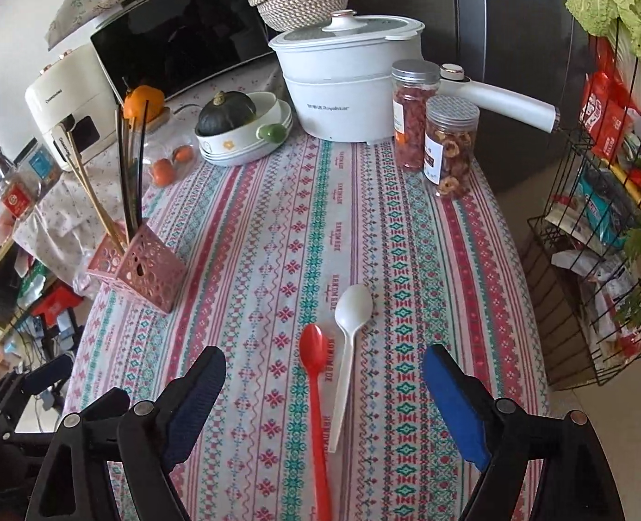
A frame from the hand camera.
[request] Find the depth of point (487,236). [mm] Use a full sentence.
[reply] Point (487,236) sits 280 mm from the camera.
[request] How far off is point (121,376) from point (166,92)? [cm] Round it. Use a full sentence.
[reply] The 3D distance between point (166,92) and point (121,376) comes to 54 cm.
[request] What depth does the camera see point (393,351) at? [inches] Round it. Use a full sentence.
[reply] The camera is separated from point (393,351) by 9 in.
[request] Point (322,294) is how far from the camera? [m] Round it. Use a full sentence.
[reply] Point (322,294) appears at a camera distance of 0.28 m.
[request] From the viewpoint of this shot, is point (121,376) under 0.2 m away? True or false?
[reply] False.
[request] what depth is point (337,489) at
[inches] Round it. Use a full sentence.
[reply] From the viewpoint of this photo, point (337,489) is 7 in away.
